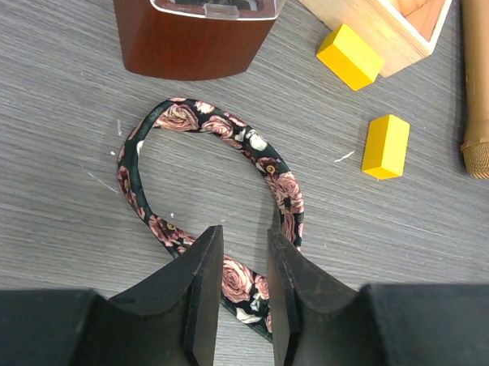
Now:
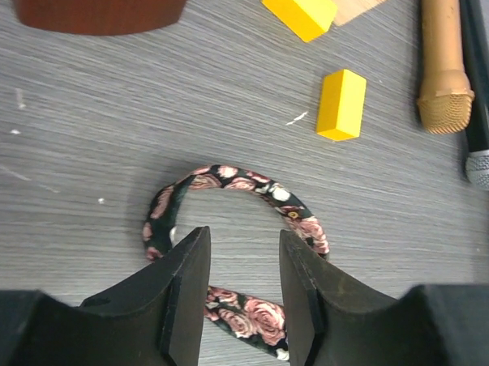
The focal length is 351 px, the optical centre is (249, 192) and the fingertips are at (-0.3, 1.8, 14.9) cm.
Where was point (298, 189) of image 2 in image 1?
[343, 221]
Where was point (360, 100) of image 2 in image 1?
[403, 142]
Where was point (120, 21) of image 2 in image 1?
[201, 70]
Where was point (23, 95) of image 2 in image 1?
[122, 124]
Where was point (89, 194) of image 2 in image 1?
[163, 209]
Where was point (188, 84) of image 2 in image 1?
[251, 122]
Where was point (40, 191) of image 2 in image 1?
[126, 202]
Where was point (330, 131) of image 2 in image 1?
[375, 170]
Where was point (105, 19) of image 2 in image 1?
[190, 67]
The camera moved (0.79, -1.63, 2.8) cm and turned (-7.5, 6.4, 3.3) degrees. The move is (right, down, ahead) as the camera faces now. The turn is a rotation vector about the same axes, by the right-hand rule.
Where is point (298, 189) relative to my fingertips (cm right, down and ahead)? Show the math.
In image 1: (343, 221)
Lens distortion: small
Without the rotation = (343, 221) rotated by (7.5, -6.4, -3.3) degrees = (302, 171)
Parallax in y = 171 − 189 = -18 px
Pixels from centre = 171 − 192 = -21 px
Depth = (focal length × move down − pixels from centre × move ahead) / parallax = (351 × (-1.63) − (-21) × 2.8) / (-18) = (-572.13 − (-58.8)) / (-18) = -513.33 / (-18) = 28.5 cm
Right of the camera = (x − centre x) × depth / focal length = (298 − 249) × 28.5 / 351 = 4.0 cm
Down from the camera = (y − centre y) × depth / focal length = (189 − 192) × 28.5 / 351 = -0.2 cm
From the fingertips = (right, down, depth) − fingertips = (4.0, -0.2, 28.5) − (-0.3, 1.8, 14.9) = (4.3, -2.0, 13.6) cm
Between the fingers? no
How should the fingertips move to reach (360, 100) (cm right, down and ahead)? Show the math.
In image 1: (403, 142)
Lens distortion: small, but there's too little parallax to triangulate reliably
Estimated depth ≈ 28.3 cm
Right of the camera = (x − centre x) × depth / focal length = (360 − 249) × 28.3 / 351 = 8.9 cm
Down from the camera = (y − centre y) × depth / focal length = (100 − 192) × 28.3 / 351 = -7.4 cm
From the fingertips = (right, down, depth) − fingertips = (8.9, -7.4, 28.3) − (-0.3, 1.8, 14.9) = (9.2, -9.2, 13.4) cm
Between the fingers? no
